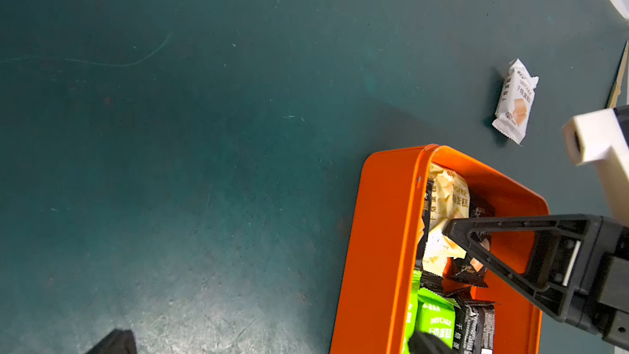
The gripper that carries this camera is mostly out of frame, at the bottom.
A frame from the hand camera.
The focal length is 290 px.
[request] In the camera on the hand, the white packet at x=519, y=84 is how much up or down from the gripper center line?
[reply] up 3.4cm
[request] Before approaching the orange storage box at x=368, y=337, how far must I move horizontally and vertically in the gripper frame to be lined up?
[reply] right 6.4cm, down 8.7cm
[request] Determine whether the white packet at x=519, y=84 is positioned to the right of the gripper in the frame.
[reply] yes
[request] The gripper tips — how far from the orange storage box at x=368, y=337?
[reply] roughly 12.9cm
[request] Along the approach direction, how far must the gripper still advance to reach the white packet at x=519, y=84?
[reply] roughly 28.5cm
